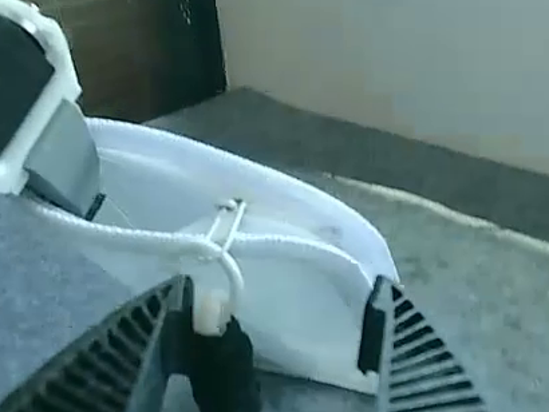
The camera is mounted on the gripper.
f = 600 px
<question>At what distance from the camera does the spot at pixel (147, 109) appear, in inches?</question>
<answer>28.4 inches</answer>
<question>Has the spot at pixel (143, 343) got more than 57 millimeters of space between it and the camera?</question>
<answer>yes</answer>
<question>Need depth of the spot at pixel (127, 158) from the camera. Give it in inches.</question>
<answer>9.7 inches</answer>
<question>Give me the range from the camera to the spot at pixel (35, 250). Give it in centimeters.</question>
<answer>47.9 centimeters</answer>
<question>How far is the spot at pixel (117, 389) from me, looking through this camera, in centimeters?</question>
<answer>9.5 centimeters</answer>
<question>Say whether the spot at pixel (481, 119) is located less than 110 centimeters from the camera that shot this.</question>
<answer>yes</answer>
